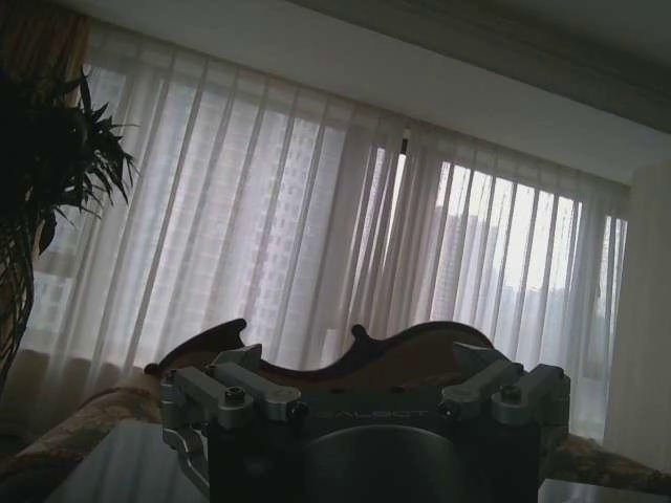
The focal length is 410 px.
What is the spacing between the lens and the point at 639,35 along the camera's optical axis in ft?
5.94

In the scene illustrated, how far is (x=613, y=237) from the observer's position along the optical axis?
10.130 feet

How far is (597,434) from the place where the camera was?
2877mm

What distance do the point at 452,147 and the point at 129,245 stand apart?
7.066 feet

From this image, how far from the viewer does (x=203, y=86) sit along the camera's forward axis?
247.0 centimetres

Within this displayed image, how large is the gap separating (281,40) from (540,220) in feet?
6.97

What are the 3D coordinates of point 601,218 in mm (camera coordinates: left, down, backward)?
(-1982, -283, -3073)

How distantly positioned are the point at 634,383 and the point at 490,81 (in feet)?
5.89

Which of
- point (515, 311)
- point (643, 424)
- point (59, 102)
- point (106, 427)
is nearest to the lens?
point (106, 427)

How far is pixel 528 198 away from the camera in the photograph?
9.657 ft

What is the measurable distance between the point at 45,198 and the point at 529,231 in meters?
2.83

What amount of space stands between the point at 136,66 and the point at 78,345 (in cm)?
162.6

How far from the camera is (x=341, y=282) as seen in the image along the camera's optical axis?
2571mm

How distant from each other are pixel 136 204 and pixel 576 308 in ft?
9.85

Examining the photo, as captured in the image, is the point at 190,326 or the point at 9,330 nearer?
the point at 9,330

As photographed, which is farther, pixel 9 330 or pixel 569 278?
pixel 569 278

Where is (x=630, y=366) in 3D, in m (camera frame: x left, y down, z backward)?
(-1.634, 0.614, -2.276)

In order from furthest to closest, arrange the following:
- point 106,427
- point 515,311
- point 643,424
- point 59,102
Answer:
point 515,311 > point 643,424 > point 59,102 > point 106,427

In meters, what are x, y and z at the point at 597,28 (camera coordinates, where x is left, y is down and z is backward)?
(-1.155, -1.011, -1.819)

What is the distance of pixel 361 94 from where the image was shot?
245.2 cm

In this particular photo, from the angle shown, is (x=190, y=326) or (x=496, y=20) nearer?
(x=496, y=20)

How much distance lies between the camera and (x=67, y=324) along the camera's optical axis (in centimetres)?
223.3

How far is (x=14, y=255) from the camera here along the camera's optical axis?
5.155ft
